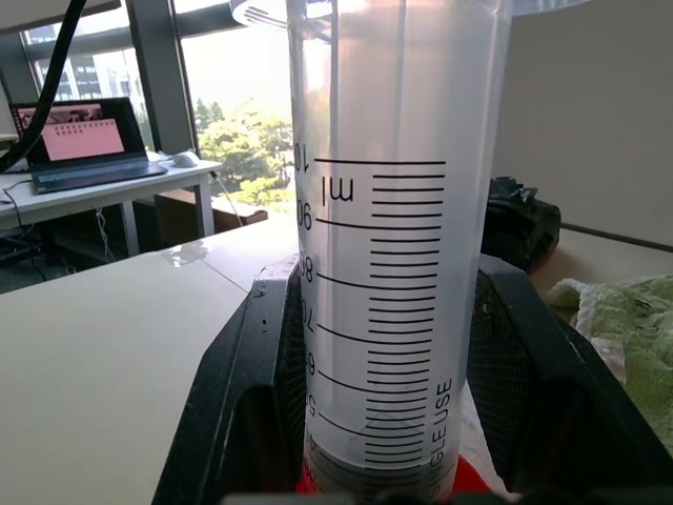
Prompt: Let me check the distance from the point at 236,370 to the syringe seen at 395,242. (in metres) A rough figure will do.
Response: 0.03

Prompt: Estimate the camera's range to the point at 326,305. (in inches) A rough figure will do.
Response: 3

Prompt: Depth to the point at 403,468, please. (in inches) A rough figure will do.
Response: 3

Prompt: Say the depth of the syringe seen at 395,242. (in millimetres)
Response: 63

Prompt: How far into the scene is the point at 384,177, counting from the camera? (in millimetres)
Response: 60

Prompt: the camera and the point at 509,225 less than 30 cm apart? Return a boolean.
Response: False

